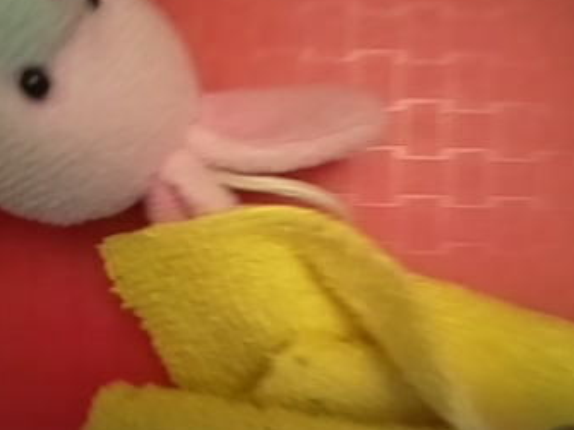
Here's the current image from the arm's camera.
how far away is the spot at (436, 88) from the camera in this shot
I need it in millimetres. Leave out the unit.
99
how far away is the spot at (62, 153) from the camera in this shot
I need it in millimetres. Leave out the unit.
72
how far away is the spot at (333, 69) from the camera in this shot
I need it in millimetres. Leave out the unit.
98
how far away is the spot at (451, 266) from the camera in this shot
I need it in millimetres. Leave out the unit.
99
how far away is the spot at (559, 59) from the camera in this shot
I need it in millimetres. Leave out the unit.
100
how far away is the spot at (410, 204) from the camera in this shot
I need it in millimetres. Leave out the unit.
98
